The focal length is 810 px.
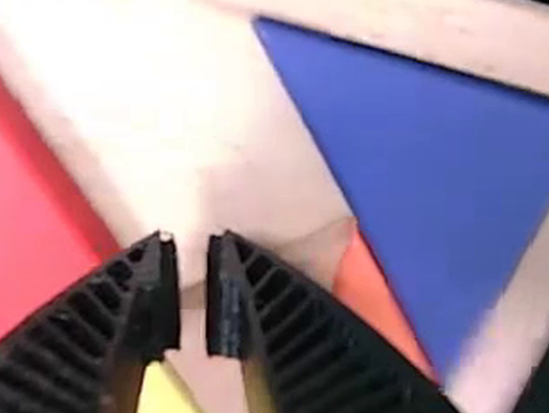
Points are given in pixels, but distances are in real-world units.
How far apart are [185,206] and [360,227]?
2.8 cm

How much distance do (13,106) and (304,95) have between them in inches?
1.74

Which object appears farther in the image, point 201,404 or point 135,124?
point 201,404

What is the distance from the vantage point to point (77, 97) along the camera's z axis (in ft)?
0.40

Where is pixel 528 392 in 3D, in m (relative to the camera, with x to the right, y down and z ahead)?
(0.044, 0.032, 0.146)

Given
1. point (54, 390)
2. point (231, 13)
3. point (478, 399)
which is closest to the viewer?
point (54, 390)

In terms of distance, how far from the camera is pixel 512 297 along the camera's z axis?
131mm

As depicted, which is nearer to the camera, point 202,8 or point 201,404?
point 202,8

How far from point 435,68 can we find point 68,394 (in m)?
0.07

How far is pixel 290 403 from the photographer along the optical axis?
9.6 centimetres

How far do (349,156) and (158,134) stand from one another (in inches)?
1.16

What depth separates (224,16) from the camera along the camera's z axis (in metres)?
0.12

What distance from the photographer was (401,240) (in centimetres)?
12.8

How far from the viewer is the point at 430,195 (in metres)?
0.12

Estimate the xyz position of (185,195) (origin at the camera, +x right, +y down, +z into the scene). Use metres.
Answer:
(-0.014, -0.002, 0.128)

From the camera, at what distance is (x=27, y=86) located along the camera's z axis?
12.0 centimetres

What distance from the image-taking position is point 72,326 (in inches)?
4.17

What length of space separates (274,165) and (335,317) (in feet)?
0.09

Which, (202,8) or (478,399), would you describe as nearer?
(202,8)

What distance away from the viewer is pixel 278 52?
0.12 m

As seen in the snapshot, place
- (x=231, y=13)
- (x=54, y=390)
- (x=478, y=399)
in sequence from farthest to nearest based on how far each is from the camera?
(x=478, y=399) > (x=231, y=13) > (x=54, y=390)

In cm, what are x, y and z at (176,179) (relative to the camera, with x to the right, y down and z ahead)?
(-1.6, -0.4, 12.7)
